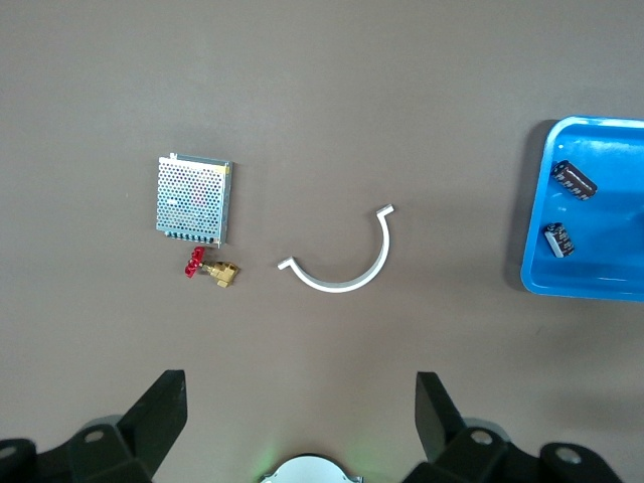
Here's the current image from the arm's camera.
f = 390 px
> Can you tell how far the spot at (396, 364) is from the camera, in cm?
66.6 centimeters
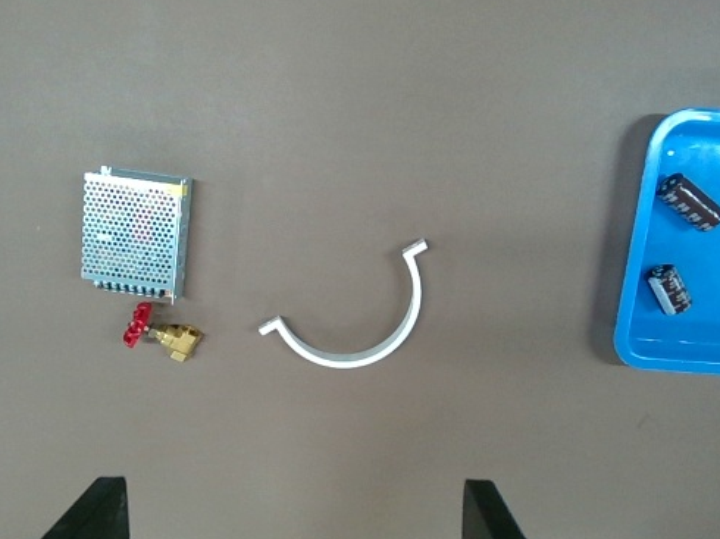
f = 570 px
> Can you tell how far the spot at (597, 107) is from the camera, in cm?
58.8 centimeters
